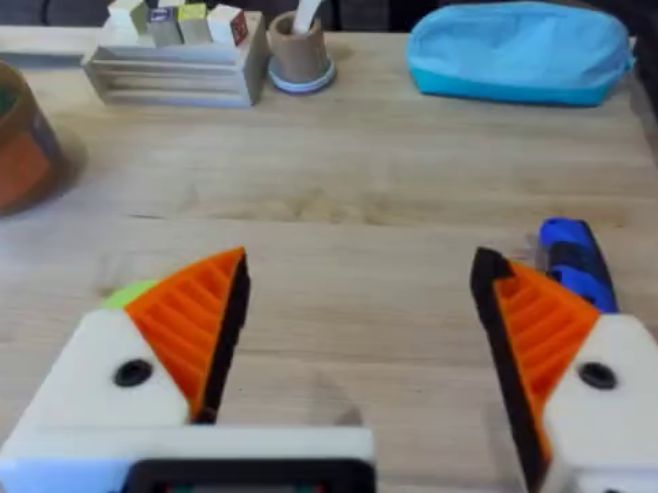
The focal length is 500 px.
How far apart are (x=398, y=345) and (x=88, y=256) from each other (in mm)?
299

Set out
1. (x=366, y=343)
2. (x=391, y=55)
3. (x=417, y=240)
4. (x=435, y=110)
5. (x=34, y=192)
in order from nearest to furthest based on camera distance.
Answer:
(x=366, y=343)
(x=417, y=240)
(x=34, y=192)
(x=435, y=110)
(x=391, y=55)

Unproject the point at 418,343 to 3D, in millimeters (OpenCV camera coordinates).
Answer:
(75, 80, 415)

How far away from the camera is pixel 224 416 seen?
1.291ft

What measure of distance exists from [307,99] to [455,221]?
9.28 inches

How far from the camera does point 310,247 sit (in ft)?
1.550

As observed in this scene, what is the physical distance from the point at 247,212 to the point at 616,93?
44.2cm

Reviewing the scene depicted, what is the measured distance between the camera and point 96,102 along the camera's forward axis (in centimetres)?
60.5

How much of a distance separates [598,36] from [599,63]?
29 mm

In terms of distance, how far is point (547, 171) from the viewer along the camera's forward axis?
0.505m

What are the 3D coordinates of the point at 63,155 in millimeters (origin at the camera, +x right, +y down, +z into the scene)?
(-276, -96, 536)

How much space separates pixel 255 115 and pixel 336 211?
168 mm

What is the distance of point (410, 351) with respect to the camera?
41.2 centimetres

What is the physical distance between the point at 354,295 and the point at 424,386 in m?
0.099

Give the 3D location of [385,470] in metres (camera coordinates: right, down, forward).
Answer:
(0.042, 0.163, 0.365)

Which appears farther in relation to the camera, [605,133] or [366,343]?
[605,133]

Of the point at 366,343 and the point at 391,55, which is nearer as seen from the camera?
the point at 366,343

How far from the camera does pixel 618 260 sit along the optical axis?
0.444m

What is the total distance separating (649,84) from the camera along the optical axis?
54.9cm

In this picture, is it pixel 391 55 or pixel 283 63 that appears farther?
pixel 391 55

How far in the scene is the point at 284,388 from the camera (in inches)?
15.82

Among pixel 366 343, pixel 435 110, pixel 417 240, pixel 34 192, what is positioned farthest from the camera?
pixel 435 110

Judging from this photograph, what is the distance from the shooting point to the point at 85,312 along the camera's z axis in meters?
0.450
